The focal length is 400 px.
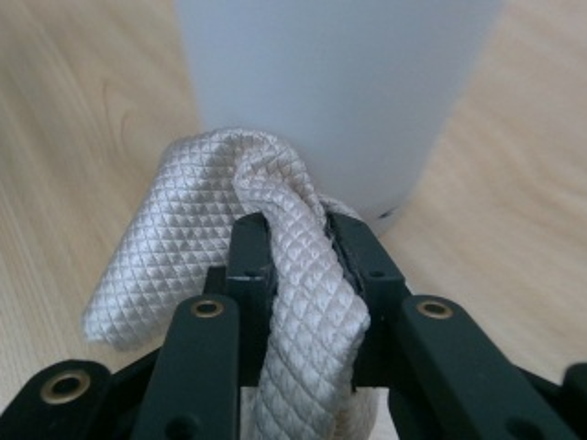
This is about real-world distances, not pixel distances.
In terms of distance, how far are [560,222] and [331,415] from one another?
0.14 metres

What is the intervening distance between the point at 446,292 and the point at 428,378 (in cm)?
9.5

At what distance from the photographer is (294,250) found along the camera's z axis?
8.1cm

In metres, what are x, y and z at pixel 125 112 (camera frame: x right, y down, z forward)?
(-0.083, -0.053, 0.191)

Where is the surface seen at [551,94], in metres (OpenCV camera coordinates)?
(0.123, -0.060, 0.200)

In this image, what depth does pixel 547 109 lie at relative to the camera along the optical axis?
0.639ft

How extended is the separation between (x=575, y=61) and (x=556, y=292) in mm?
133

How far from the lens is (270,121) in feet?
0.33

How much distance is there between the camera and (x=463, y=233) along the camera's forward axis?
0.16 metres

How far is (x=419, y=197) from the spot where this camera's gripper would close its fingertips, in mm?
77

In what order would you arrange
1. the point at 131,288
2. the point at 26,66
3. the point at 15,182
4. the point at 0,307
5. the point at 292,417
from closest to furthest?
the point at 292,417 → the point at 131,288 → the point at 0,307 → the point at 15,182 → the point at 26,66

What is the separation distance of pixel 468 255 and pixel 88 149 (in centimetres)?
16.9

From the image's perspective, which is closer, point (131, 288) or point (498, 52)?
point (131, 288)

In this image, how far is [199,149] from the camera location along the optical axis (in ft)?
0.31

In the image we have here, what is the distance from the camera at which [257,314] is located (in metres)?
0.07

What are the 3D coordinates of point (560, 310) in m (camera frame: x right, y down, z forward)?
(0.092, 0.031, 0.145)

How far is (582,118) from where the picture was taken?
0.19 meters

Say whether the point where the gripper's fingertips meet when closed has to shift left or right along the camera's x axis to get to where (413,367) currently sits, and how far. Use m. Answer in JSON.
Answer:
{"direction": "right", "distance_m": 0.019}

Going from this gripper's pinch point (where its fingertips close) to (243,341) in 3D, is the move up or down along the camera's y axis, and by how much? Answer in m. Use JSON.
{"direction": "down", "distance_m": 0.017}

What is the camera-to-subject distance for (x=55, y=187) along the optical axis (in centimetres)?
16.7

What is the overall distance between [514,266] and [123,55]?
214 millimetres

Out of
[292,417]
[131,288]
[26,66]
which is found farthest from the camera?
[26,66]

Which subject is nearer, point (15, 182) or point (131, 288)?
point (131, 288)

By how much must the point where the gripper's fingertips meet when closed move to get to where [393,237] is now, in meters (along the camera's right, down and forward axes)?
(0.039, 0.000, 0.045)

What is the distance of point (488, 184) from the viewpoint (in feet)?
0.56

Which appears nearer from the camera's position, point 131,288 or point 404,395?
point 404,395

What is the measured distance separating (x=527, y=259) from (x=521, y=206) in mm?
24
